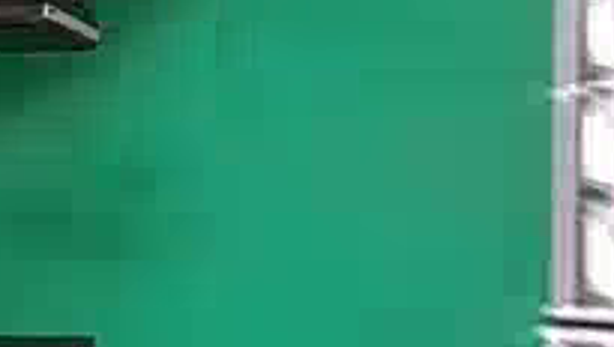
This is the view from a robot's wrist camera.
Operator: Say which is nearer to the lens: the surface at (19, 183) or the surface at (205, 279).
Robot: the surface at (19, 183)
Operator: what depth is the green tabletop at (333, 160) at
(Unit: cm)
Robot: roughly 33.0 centimetres
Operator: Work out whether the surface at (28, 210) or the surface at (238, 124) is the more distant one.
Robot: the surface at (238, 124)
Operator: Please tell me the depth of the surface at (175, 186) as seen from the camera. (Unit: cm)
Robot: roughly 27.5 centimetres
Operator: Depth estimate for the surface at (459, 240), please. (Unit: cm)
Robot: roughly 38.2 centimetres
